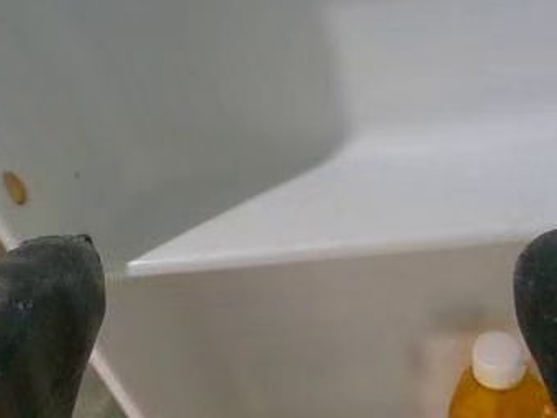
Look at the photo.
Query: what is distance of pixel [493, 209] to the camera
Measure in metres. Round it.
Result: Around 0.27 m.
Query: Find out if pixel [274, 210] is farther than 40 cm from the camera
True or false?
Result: false
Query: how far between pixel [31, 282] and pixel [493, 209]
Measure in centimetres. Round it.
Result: Estimated: 23 cm.
